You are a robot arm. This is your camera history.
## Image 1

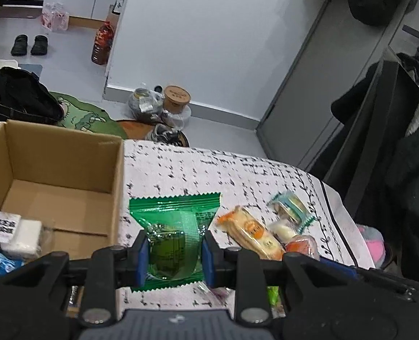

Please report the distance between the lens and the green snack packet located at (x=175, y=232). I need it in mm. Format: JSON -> {"value_mm": 135}
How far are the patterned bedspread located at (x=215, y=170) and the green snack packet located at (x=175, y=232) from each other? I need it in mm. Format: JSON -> {"value_mm": 318}
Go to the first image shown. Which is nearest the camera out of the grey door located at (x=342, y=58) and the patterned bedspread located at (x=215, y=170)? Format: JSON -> {"value": "patterned bedspread"}
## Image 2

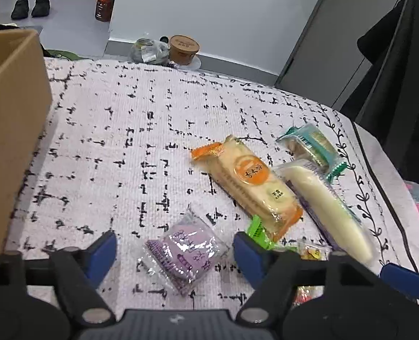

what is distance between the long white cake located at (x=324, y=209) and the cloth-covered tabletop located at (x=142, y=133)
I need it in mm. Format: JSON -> {"value_mm": 181}
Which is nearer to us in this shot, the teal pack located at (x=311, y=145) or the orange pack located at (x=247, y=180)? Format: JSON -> {"value": "orange pack"}
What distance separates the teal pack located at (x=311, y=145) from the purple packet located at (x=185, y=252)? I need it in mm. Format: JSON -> {"value_mm": 190}
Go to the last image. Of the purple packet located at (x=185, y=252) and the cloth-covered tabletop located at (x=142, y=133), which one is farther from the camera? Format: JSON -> {"value": "cloth-covered tabletop"}
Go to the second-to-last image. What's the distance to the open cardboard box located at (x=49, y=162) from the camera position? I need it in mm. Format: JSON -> {"value_mm": 293}
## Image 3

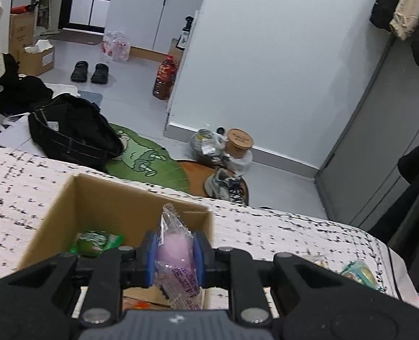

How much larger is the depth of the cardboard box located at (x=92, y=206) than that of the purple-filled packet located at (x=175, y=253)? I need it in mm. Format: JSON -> {"value_mm": 154}
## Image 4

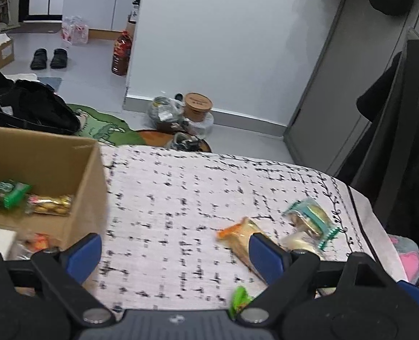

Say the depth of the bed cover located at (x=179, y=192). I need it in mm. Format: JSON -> {"value_mm": 351}
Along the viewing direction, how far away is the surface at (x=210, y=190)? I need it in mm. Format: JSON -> {"value_mm": 372}
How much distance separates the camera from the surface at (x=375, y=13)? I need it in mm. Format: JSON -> {"value_mm": 848}
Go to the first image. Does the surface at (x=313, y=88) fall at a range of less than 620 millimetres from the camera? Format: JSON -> {"value": false}
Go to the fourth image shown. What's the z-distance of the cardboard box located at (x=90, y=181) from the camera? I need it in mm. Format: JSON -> {"value_mm": 223}
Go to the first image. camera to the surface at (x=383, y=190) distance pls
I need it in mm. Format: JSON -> {"value_mm": 439}
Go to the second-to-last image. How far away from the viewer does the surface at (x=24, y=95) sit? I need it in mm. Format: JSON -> {"value_mm": 1061}
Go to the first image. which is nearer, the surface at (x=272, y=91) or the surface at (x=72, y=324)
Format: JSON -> {"value": "surface at (x=72, y=324)"}
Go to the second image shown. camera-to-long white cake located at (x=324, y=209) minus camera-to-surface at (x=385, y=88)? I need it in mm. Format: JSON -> {"value_mm": -138}
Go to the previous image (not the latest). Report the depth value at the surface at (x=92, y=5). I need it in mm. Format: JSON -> {"value_mm": 2321}
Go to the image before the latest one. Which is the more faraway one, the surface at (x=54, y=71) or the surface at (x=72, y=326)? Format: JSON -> {"value": "surface at (x=54, y=71)"}
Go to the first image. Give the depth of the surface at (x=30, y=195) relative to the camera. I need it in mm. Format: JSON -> {"value_mm": 292}
